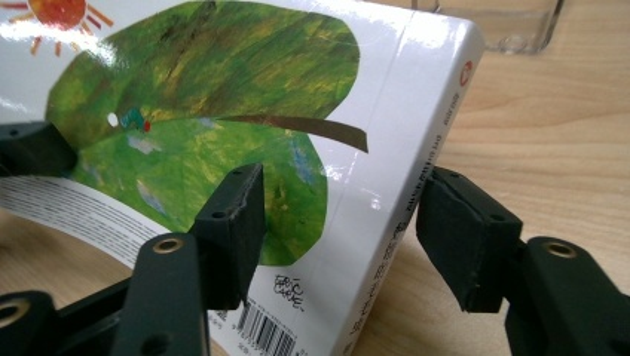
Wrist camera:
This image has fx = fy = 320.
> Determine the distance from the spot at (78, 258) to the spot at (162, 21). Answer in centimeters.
15.5 cm.
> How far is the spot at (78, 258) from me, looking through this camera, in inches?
7.4 in.
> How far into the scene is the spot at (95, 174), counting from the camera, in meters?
0.141 m.
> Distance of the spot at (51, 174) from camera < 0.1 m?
No.
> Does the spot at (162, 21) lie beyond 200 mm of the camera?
No.
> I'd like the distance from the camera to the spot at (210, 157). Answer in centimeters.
10.4 cm.
